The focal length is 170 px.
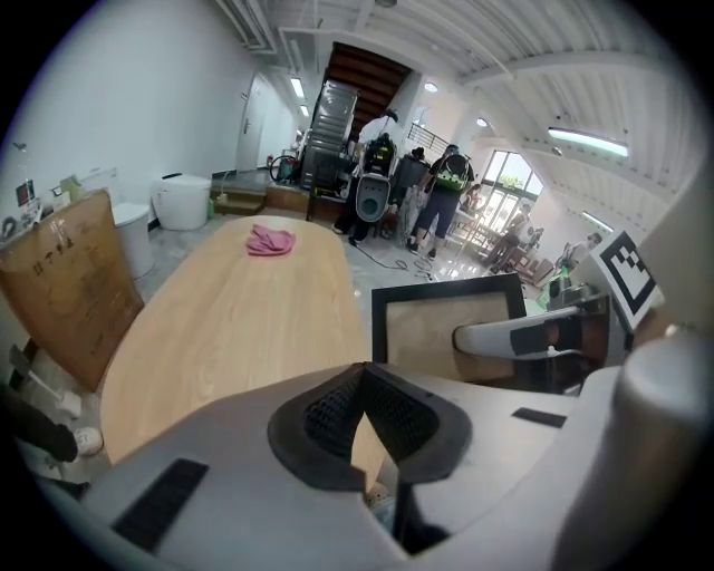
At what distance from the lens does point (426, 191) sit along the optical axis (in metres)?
2.096

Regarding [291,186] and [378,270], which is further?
[291,186]

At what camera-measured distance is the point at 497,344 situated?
0.327 feet

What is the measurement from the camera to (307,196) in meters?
2.142

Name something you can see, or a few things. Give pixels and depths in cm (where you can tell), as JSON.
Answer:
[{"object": "pink cloth", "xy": [270, 239], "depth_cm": 51.3}, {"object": "cardboard box", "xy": [63, 279]}]

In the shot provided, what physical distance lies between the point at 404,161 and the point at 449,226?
1.330 metres

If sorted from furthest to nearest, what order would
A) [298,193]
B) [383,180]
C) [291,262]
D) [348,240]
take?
[298,193] → [348,240] → [383,180] → [291,262]

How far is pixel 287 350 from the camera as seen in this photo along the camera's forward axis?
271 mm

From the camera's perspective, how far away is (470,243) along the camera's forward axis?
3.375 m

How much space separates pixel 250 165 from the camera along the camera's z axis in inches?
112.97

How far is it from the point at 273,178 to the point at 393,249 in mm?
2438

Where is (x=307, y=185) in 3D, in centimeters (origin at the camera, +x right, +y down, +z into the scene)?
(-79.8, -143.7, 225.2)

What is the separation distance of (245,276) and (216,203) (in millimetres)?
2029

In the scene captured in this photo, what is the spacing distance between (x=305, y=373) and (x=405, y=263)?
5.664 ft

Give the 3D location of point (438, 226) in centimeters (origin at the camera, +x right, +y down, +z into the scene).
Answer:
(102.6, -72.1, 203.9)

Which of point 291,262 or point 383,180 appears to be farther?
point 383,180

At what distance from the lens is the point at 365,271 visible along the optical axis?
145.9 cm

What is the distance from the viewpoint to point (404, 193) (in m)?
2.472
